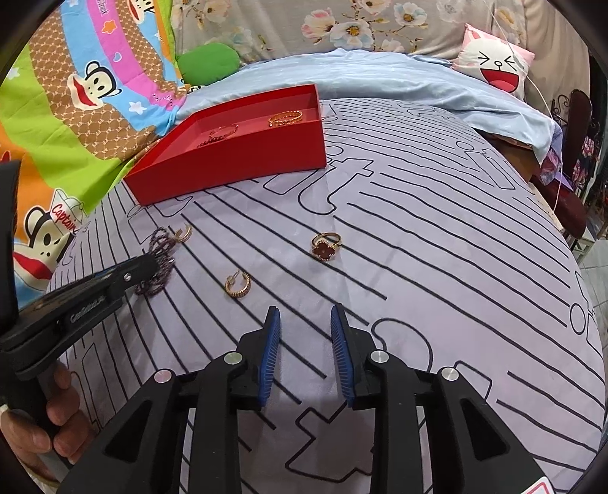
From the camera's point of view, how much farther is the spot at pixel column 383, row 277 than the spot at pixel column 354, row 333 (inches)? Digits only.
1.7
From the camera's point of view, how much farther is the spot at pixel column 109, row 215 than the spot at pixel column 422, row 262 (inches)? Digits only.
5.0
From the camera's point of view, how much farther is the spot at pixel column 198, row 133 than the spot at pixel column 448, row 322 (inches)? Digits only.
10.8
Looking at this photo, what's the depth of the spot at pixel column 132, row 290 (inches)? Digits only.
6.5
